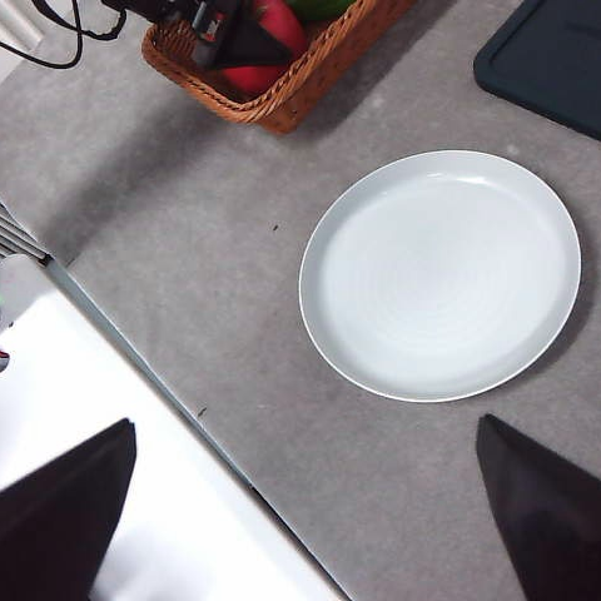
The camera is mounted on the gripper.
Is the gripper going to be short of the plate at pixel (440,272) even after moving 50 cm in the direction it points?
Nope.
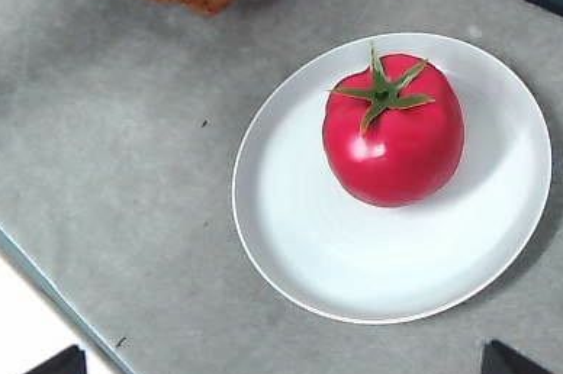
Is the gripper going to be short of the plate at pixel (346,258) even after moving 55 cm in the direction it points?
Nope.
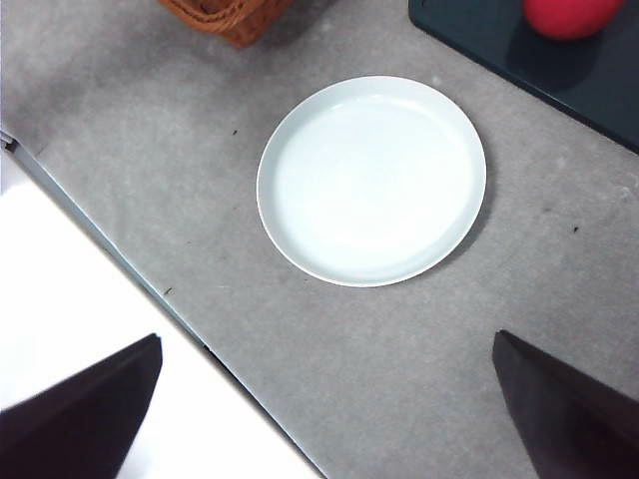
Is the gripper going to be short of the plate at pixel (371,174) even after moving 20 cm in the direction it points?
Yep.
